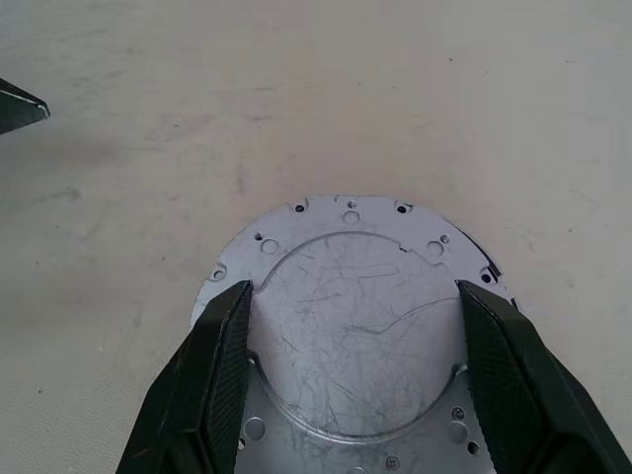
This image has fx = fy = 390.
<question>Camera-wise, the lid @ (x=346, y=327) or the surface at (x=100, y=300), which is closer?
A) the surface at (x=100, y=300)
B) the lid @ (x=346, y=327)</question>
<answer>B)</answer>
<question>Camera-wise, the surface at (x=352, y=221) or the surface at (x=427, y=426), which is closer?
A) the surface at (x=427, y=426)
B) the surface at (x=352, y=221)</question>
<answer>A)</answer>
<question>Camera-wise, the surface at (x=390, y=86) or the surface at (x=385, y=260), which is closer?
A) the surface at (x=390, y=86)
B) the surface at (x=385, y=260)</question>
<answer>B)</answer>
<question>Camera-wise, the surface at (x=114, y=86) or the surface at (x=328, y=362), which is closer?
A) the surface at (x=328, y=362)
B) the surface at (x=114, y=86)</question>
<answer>A)</answer>
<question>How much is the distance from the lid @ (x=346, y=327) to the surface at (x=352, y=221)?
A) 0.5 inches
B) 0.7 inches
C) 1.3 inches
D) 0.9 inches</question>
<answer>C)</answer>
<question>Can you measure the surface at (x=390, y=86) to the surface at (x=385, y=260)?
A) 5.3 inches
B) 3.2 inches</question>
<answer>A)</answer>
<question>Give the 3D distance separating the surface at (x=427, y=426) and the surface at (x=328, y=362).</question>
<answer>1.0 inches</answer>
